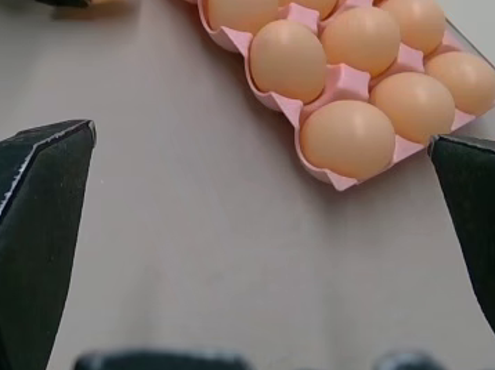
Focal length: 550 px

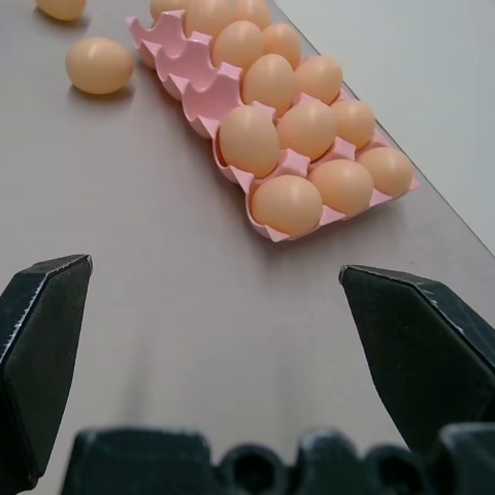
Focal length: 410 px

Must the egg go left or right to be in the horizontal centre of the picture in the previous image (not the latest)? left
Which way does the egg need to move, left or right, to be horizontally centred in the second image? right
